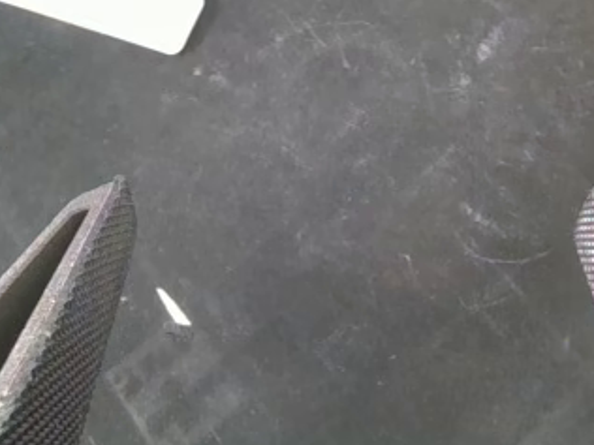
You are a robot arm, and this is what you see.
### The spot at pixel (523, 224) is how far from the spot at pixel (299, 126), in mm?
107

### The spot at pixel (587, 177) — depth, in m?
0.248

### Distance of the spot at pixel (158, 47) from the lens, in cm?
30.9

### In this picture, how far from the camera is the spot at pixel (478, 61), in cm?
27.1

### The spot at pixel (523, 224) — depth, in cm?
24.9

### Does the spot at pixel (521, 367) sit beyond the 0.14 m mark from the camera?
Yes

